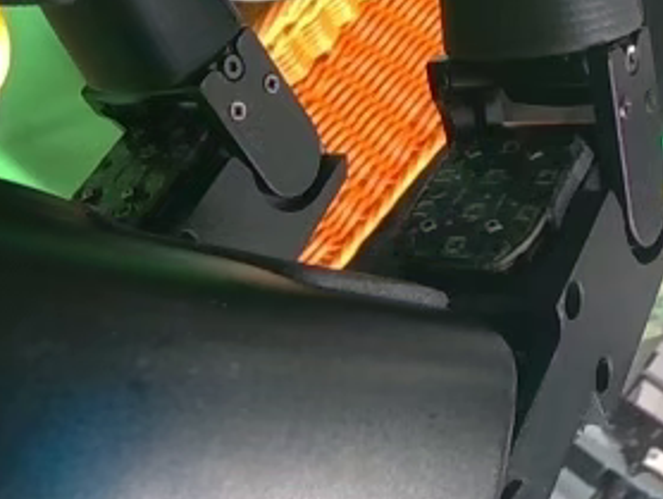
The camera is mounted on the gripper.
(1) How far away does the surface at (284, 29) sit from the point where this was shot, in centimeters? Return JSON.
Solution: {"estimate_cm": 42.9}
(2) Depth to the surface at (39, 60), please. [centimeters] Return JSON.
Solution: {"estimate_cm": 37.4}
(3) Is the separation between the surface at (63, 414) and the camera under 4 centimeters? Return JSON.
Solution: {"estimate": false}
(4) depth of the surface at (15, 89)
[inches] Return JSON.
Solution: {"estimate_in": 14.7}
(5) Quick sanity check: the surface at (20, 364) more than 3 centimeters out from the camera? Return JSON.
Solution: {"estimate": true}
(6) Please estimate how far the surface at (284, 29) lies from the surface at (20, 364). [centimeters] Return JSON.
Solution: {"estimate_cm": 38.6}
